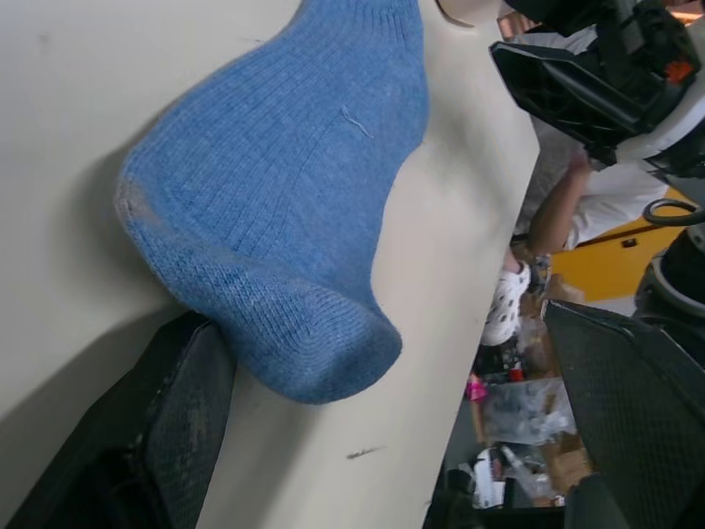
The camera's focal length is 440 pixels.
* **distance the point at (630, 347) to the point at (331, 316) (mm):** 55
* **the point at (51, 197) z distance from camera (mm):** 82
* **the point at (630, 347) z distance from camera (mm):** 71
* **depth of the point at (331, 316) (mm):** 93
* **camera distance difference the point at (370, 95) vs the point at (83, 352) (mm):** 98
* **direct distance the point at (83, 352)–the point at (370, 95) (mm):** 142
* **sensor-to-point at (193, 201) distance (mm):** 92
